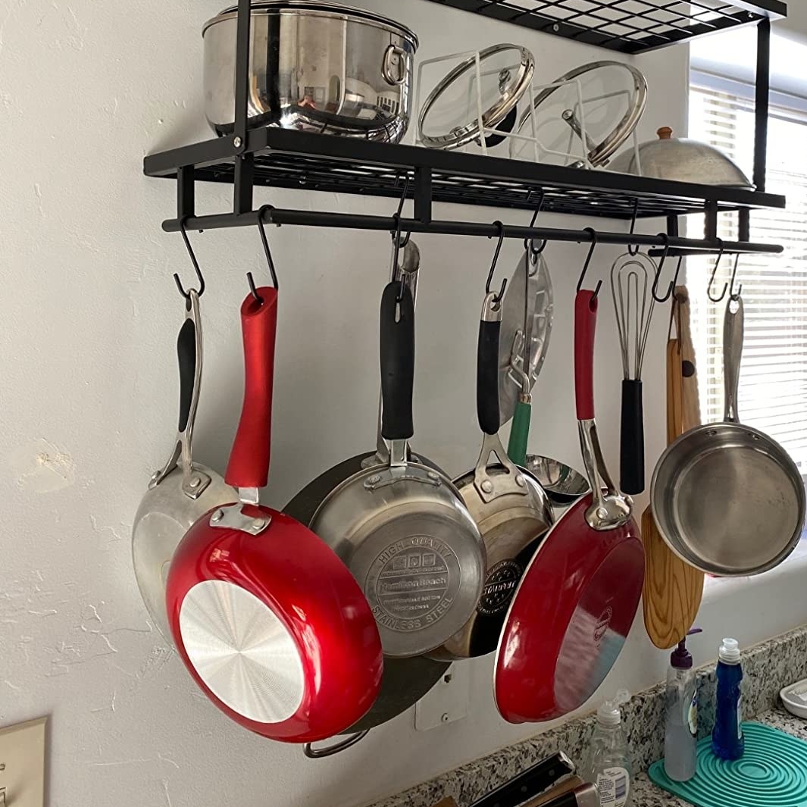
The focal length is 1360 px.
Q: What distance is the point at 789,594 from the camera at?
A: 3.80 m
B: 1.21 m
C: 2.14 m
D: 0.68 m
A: C
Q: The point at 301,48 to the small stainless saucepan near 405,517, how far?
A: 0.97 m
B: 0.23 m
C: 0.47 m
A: C
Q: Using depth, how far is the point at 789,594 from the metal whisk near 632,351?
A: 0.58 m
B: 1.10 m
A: A
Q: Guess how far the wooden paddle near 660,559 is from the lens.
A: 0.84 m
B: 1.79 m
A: B
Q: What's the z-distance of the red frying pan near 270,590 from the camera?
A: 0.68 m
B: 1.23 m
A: B
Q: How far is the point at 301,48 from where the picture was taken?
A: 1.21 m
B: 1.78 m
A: A
